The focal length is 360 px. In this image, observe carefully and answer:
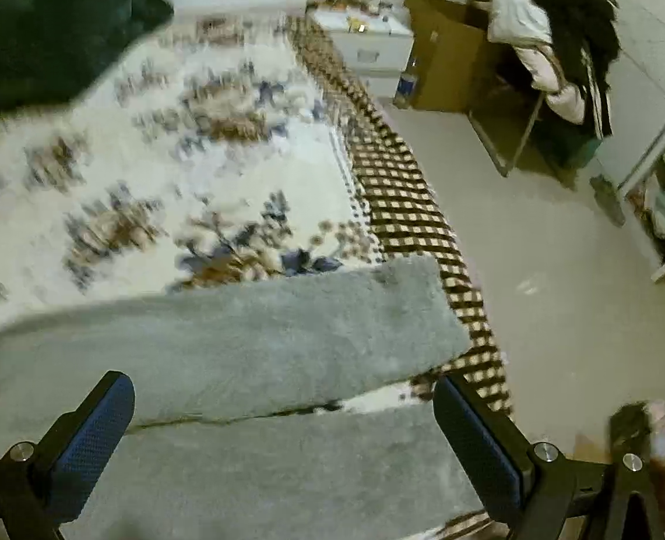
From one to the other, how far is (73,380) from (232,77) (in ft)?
3.322

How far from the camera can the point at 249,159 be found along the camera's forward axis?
0.840m

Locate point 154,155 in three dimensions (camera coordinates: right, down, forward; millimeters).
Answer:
(-455, -303, 817)

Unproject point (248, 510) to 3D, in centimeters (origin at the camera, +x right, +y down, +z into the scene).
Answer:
(-12.7, 40.3, 49.0)

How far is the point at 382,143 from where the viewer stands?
0.916 meters

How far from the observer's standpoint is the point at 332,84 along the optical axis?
105.6 centimetres

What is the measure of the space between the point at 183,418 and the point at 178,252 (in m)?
0.337

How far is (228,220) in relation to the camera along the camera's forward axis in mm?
742

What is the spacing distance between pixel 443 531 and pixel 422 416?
0.833ft

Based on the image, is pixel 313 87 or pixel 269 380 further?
pixel 313 87

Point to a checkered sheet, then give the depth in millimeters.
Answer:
[407, 202], 818 millimeters

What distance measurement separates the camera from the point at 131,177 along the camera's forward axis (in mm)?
769

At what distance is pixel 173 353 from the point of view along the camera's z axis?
22.86 inches

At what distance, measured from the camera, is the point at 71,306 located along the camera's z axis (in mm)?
583

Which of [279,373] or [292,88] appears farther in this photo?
[292,88]

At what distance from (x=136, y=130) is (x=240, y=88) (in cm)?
35.7

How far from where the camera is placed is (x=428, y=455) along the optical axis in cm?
58.3

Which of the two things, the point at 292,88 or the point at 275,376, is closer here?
the point at 275,376

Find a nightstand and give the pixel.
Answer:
[368,38]
